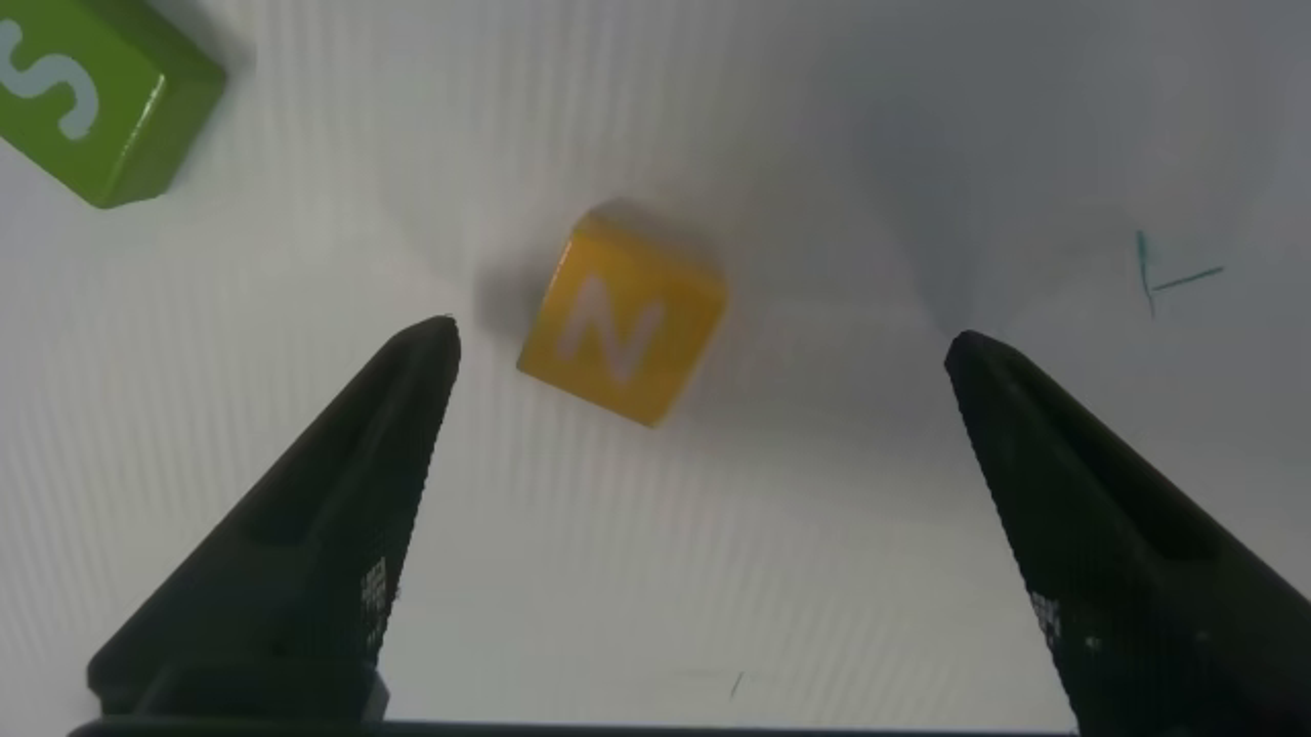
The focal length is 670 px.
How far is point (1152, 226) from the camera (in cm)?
11.8
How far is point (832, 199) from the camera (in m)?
0.12
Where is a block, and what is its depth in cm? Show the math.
Location: (636, 304)
Edges: (590, 399), (658, 247)
Apparent size = √((658 − 590)² + (399 − 247)²) = 167 px
Real size ≈ 3.0 cm
Distance = focal length × real size / apparent size = 670 × 3.0 / 167 = 12.0 cm
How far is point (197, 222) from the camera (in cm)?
13.0
